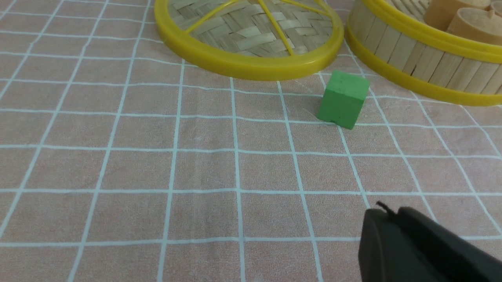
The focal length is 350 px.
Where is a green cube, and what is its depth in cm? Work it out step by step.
Location: (347, 87)
Endpoints: (335, 123), (352, 74)
Apparent span = sqrt((352 - 335)^2 + (123 - 74)^2) = 52 px
Real span: about 4.7 cm
Distance from the camera = focal length * real span / apparent span = 350 * 4.7 / 52 = 31.6 cm
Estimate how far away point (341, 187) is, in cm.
27.7
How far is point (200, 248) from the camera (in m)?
0.225
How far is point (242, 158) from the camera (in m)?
0.284
